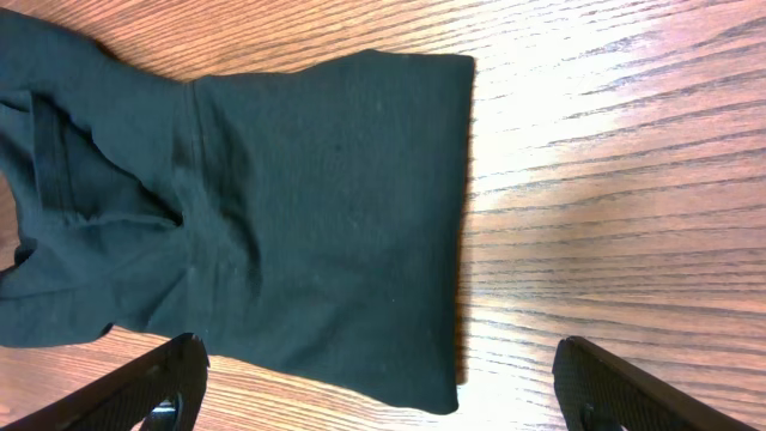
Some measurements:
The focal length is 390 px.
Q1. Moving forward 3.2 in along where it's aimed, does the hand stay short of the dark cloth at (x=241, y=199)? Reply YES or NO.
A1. YES

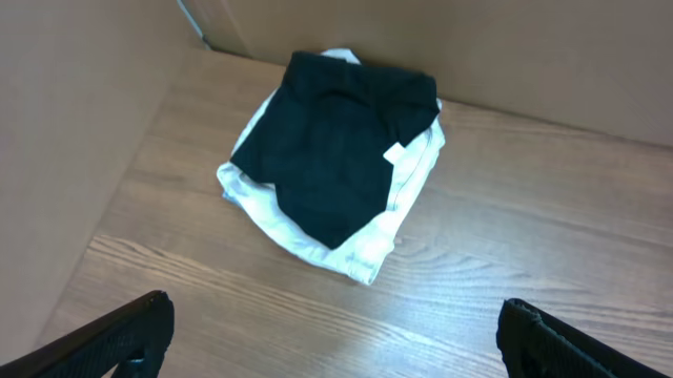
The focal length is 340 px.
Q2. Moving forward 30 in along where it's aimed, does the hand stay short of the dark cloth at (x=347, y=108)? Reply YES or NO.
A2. NO

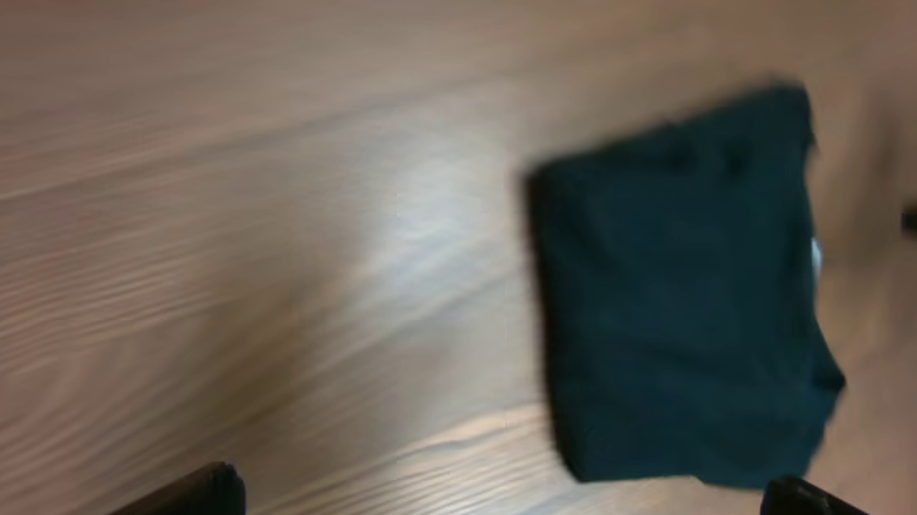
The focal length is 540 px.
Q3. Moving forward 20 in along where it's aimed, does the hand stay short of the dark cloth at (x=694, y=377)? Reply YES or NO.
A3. NO

